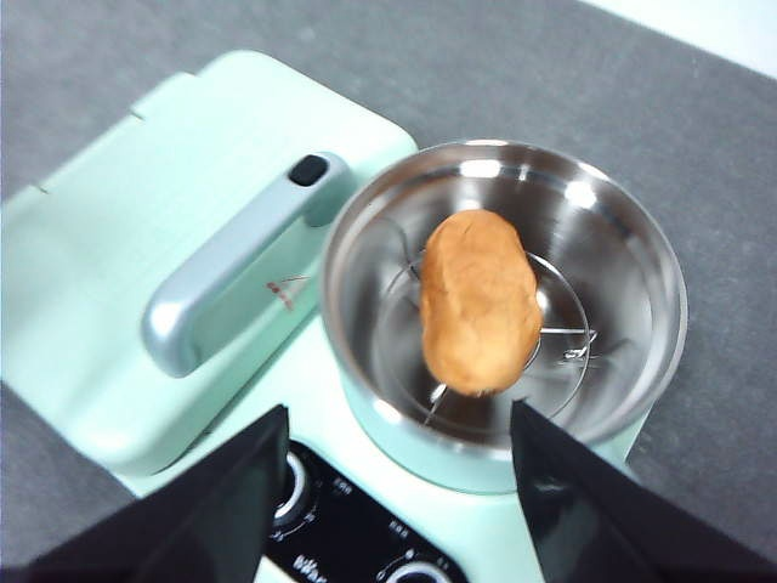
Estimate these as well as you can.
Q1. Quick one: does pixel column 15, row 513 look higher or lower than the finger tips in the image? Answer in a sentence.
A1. Pixel column 15, row 513 is lower in the image.

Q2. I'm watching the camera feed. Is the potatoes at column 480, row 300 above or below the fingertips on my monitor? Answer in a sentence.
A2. In the picture, the potatoes at column 480, row 300 is above the fingertips.

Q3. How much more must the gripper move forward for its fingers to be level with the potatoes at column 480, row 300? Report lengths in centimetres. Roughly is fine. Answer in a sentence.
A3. Looking down the gripper's axis, the fingertips are behind the potatoes at column 480, row 300 by 11 centimetres.

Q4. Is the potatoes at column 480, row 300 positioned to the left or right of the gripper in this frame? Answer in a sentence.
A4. The lateral correction needed for the potatoes at column 480, row 300 is to the right.

